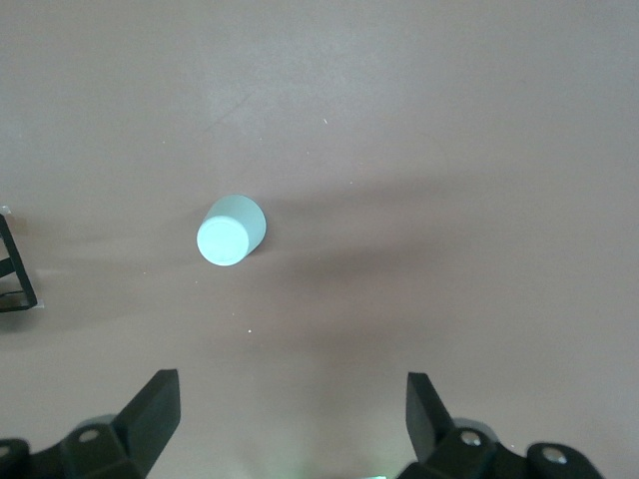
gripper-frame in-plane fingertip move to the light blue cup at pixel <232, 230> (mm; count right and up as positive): (-83, 42)
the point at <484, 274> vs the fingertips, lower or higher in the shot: higher
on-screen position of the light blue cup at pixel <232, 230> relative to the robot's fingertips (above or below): above
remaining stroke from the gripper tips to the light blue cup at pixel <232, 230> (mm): 256
